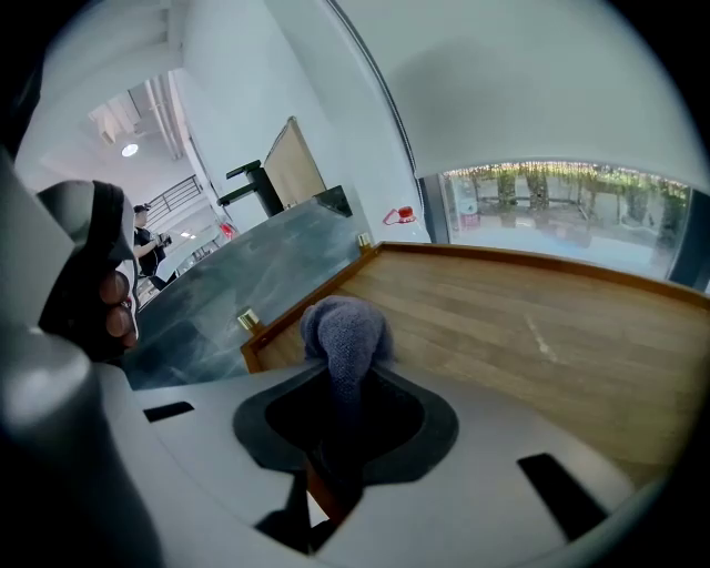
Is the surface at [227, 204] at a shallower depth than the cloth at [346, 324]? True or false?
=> False.
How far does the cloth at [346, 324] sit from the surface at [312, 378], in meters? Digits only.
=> 0.035
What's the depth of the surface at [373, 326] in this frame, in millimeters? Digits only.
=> 97
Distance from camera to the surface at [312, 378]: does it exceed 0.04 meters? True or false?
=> True.
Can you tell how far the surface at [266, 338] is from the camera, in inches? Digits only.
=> 7.5
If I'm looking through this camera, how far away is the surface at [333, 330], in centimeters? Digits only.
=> 9.4
